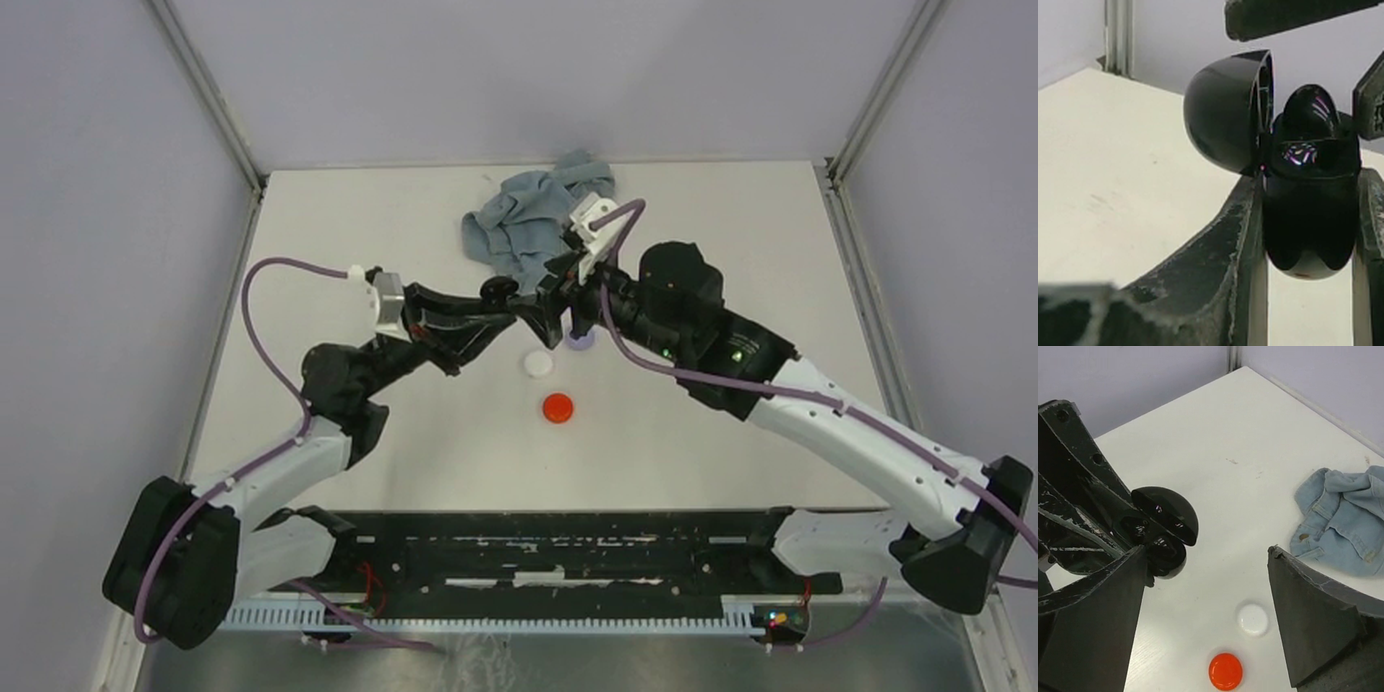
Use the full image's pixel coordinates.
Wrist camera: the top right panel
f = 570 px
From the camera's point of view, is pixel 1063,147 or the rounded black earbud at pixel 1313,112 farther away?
pixel 1063,147
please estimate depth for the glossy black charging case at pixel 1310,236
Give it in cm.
approx. 12.0 cm
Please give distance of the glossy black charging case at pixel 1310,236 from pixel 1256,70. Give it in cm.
approx. 3.7 cm
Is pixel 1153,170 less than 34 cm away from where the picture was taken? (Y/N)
N
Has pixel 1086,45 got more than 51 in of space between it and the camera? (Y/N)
N
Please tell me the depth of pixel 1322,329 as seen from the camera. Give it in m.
approx. 0.512 m
